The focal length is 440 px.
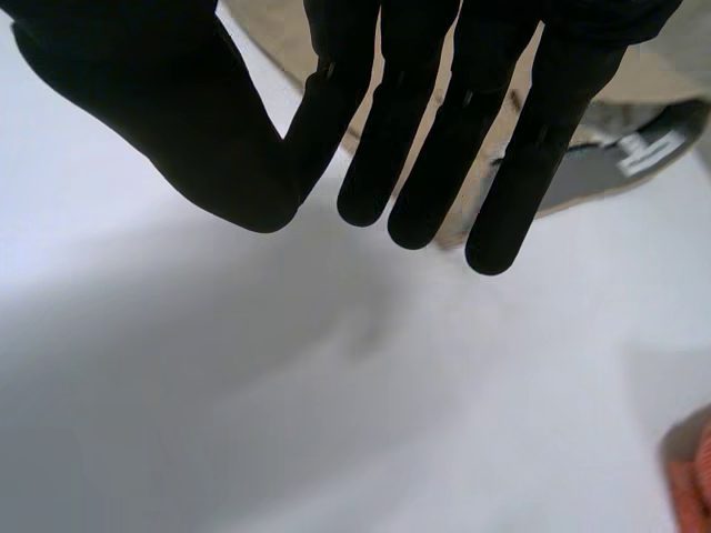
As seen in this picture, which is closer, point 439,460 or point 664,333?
point 439,460

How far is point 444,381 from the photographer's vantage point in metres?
0.239

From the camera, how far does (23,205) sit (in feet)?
0.644

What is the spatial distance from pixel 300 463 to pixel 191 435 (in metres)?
0.050

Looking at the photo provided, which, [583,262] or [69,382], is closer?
[69,382]

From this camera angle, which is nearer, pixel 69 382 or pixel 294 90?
pixel 69 382

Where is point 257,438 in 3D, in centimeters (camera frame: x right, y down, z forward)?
(-4.2, 7.8, 19.5)

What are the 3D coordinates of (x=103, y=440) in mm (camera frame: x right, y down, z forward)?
(-101, 72, 177)

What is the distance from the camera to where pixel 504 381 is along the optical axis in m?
0.253

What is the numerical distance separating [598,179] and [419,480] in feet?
0.995

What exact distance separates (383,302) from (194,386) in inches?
4.12

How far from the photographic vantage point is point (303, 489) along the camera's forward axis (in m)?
0.194

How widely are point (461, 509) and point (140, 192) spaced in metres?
0.226

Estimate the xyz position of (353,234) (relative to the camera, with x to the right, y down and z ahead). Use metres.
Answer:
(0.001, -0.016, 0.251)

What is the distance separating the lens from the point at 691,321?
36.2cm

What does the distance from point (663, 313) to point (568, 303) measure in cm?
11.1

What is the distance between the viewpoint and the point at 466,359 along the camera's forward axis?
249 millimetres

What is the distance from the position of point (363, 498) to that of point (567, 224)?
249mm

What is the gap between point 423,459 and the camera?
21.9 cm

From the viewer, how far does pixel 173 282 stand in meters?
0.208

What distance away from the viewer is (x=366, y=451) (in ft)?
0.689
